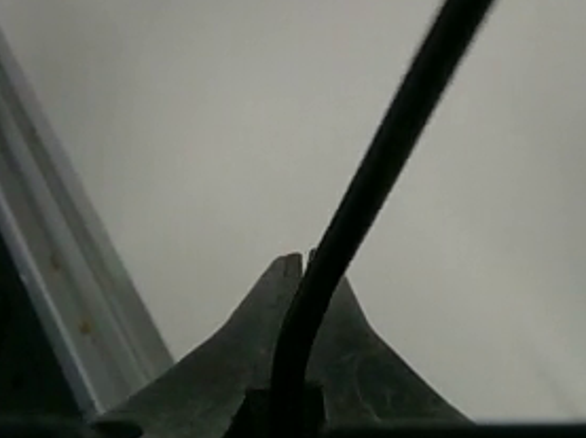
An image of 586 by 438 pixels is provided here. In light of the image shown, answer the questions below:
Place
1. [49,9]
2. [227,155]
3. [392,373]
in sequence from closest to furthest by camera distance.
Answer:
1. [392,373]
2. [227,155]
3. [49,9]

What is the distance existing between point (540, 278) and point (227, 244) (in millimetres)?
122

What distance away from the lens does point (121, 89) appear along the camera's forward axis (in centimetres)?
37.4

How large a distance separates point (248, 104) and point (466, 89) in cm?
9.2

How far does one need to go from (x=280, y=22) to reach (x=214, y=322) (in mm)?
120

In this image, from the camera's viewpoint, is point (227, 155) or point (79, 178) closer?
point (227, 155)

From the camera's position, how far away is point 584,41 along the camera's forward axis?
26.0 cm

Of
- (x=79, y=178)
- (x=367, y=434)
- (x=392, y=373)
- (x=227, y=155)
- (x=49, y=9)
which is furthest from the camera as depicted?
(x=49, y=9)

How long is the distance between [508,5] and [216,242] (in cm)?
13.9

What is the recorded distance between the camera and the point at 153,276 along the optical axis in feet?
1.114

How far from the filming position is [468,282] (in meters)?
0.266

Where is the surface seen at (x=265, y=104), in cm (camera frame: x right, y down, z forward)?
(-1.1, -4.5, 32.7)

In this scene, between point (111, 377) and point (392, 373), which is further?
point (111, 377)

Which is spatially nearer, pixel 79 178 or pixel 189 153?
pixel 189 153

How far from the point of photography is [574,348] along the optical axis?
0.801 feet

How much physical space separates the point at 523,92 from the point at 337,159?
0.071m

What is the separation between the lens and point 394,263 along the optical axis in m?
0.282

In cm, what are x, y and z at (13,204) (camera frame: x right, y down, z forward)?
(-12.8, -0.7, 39.0)

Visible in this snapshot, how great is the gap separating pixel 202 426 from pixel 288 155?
24.1cm

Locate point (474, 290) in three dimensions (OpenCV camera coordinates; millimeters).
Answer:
(58, 23, 264)

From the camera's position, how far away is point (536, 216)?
25.8 centimetres

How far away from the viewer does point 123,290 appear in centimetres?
34.6

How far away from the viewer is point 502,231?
263 millimetres
